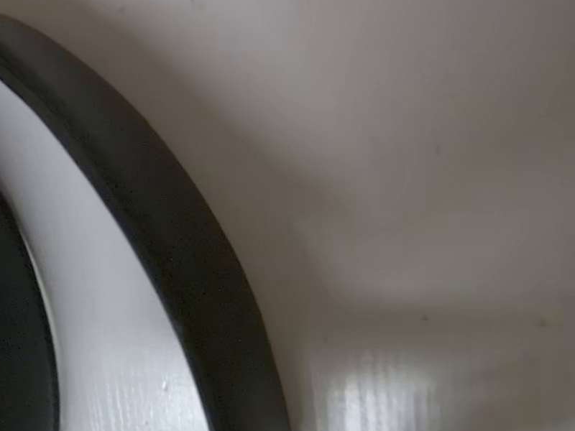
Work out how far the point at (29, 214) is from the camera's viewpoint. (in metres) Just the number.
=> 0.141
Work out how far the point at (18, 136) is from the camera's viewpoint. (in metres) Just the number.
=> 0.137
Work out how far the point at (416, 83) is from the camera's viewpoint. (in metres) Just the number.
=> 0.106
